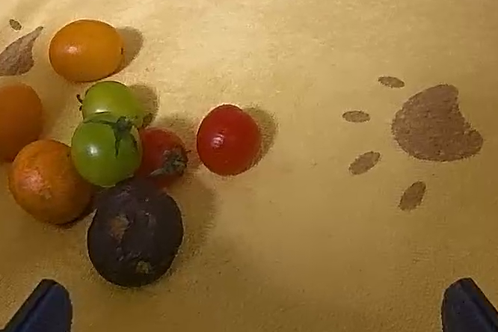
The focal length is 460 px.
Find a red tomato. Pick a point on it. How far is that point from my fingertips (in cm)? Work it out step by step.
Where the fingertips would meet: pixel (255, 283), depth ≈ 12.9 cm
Red tomato: pixel (229, 133), depth ≈ 18.4 cm
Ahead = object depth − fingertip depth = 18.4 − 12.9 = 5.5 cm
Right of the fingertips ≈ -1.0 cm
Down from the fingertips ≈ -4.6 cm
Straight-line distance = √(ahead² + right² + down²) = √(5.5² + (-1.0)² + (-4.6)²) = 7.2 cm
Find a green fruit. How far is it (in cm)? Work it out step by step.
Location: (105, 146)
Edge pixels: (100, 118), (111, 185)
Span in the image = √((111 − 100)² + (185 − 118)²) = 68 px
Physical span ≈ 2.6 cm
Depth = focal length × physical span ÷ span in the image = 460 × 2.6 ÷ 68 = 17.6 cm
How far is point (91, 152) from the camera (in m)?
0.169
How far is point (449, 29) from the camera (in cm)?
22.0
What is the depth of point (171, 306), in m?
0.161
